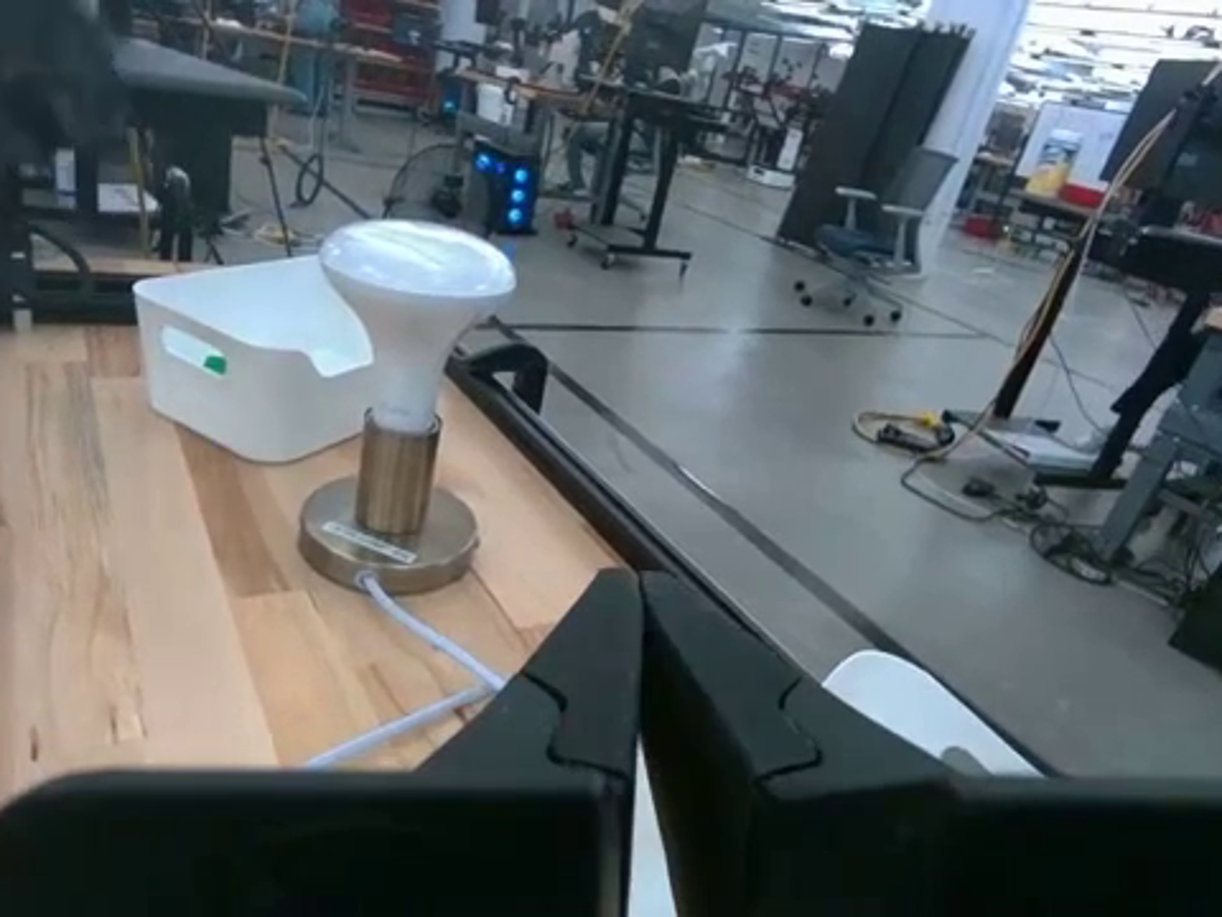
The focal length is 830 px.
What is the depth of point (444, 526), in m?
0.466
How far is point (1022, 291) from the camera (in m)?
5.532
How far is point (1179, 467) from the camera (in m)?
2.623
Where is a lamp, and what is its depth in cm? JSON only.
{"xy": [418, 276], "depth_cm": 37.1}
